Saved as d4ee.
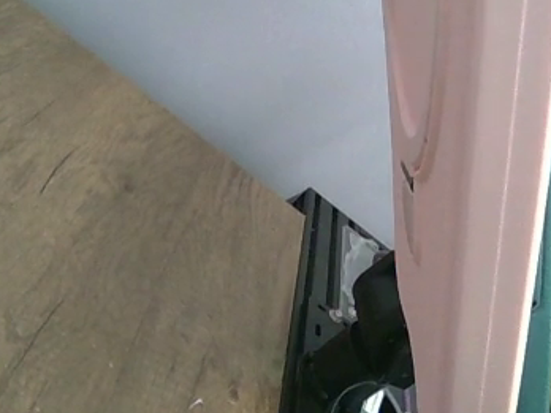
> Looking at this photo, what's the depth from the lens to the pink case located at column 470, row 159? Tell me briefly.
Roughly 7.2 cm.
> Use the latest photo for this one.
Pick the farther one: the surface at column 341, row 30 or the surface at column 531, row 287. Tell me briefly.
My answer is the surface at column 341, row 30.
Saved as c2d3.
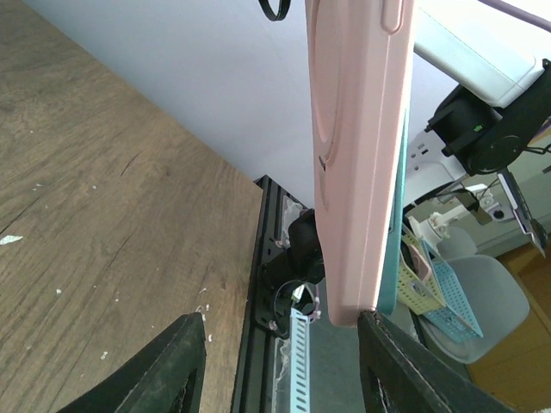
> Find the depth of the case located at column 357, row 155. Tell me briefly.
Roughly 7.6 cm from the viewpoint.
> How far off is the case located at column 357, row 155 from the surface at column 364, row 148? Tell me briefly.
Somewhere around 0.2 cm.
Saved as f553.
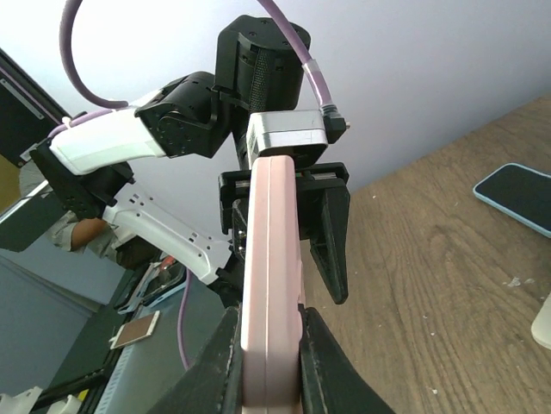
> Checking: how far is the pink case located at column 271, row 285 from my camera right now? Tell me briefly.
Estimated at 8.5 cm.
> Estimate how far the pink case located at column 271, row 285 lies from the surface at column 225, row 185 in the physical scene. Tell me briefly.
Around 16.9 cm, point to point.
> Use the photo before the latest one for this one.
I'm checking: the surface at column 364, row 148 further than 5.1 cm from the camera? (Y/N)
Y
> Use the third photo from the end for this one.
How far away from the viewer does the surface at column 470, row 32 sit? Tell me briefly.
Maybe 6.8 cm.
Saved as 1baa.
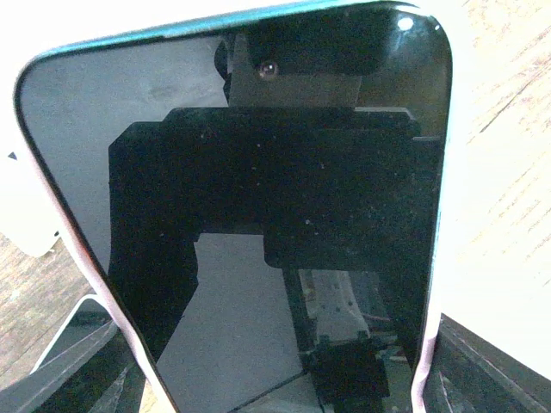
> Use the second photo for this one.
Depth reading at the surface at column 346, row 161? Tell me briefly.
Looks like 8.1 cm.
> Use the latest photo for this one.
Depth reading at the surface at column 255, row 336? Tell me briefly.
The surface at column 255, row 336 sits about 8.8 cm away.
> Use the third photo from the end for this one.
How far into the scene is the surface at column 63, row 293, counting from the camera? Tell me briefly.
The surface at column 63, row 293 sits about 33.5 cm away.
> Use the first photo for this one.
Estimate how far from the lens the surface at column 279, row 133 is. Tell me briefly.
Approximately 78.4 cm.
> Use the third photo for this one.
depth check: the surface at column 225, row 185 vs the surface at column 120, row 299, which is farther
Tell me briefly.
Farther: the surface at column 120, row 299
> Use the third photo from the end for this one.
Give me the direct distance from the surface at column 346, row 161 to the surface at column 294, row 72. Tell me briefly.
About 65.5 cm apart.
